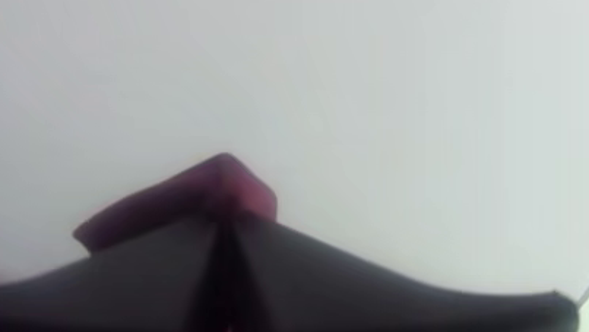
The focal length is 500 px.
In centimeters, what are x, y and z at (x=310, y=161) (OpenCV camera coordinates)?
(1.6, -0.4, 49.6)

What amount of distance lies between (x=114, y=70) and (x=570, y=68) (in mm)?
458

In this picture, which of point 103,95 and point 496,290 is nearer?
point 103,95

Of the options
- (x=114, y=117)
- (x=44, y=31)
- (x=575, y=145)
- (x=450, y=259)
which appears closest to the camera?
(x=44, y=31)

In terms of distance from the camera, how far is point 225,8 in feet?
1.343

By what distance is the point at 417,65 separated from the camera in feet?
1.476

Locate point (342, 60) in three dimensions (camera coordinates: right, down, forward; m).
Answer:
(0.044, -0.093, 0.443)

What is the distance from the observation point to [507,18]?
0.433m

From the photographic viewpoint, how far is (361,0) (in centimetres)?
41.5

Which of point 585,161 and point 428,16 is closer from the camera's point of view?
point 428,16

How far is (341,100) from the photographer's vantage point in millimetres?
463

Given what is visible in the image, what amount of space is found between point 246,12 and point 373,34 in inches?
4.50

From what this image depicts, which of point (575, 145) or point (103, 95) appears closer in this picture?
point (103, 95)

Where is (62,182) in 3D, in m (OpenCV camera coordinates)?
(-0.242, 0.022, 0.490)

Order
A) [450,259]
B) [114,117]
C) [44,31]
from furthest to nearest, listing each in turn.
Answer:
[450,259] → [114,117] → [44,31]

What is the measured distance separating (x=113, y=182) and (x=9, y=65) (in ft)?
0.522

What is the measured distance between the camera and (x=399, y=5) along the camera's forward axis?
419 millimetres

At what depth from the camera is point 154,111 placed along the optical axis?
456mm

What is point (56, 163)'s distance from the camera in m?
0.477

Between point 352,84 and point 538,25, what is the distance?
0.648 ft

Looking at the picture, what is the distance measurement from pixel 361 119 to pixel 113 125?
238mm

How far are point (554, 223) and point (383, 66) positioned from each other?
0.324 metres

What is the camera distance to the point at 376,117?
1.560 ft
